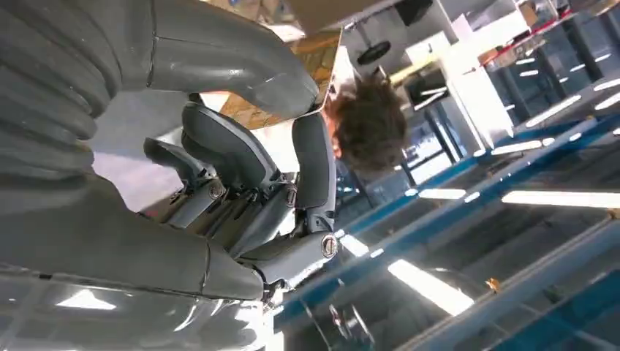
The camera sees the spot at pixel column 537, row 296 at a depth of 7.1 feet.
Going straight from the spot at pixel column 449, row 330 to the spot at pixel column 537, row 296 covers 2.2 feet.
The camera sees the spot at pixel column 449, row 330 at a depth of 7.1 feet.
